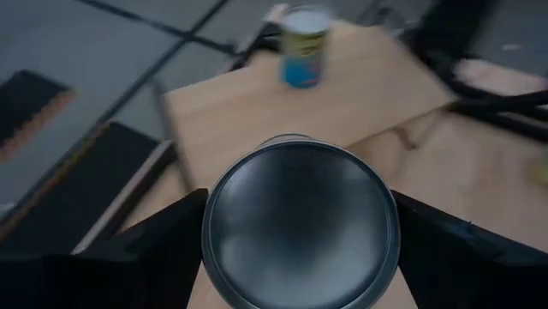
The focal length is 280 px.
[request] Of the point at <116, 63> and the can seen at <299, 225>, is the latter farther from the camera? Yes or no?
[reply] No.
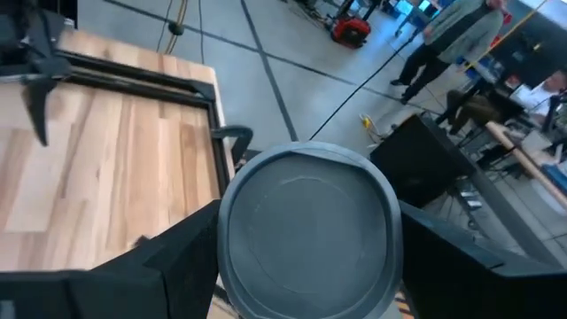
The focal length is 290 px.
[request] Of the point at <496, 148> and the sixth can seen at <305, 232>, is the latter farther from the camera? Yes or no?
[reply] No.
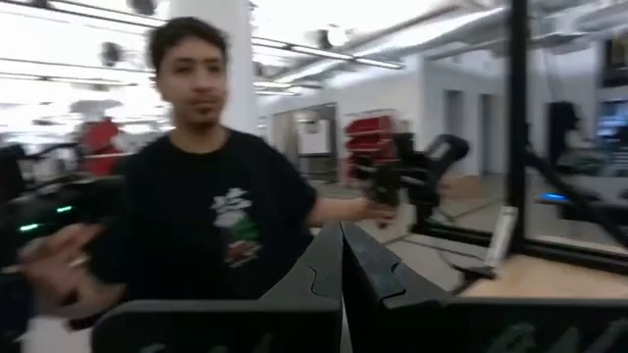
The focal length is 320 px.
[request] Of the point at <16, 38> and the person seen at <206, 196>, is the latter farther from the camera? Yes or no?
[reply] No.
